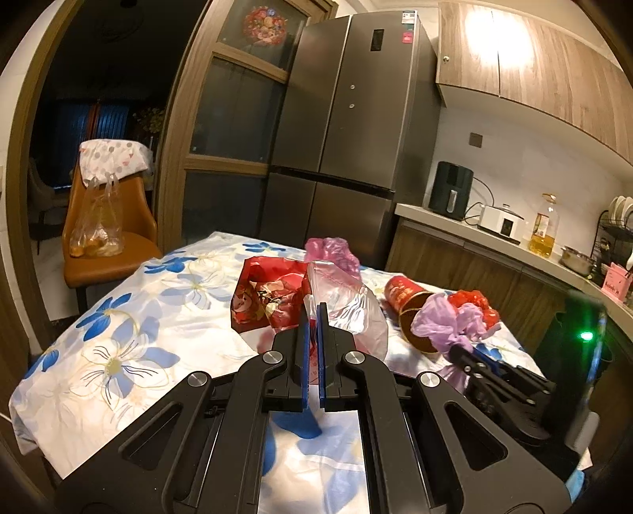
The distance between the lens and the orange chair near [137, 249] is 79.4 centimeters.
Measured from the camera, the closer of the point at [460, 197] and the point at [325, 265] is the point at [325, 265].
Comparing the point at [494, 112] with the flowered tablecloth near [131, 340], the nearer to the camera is the flowered tablecloth near [131, 340].
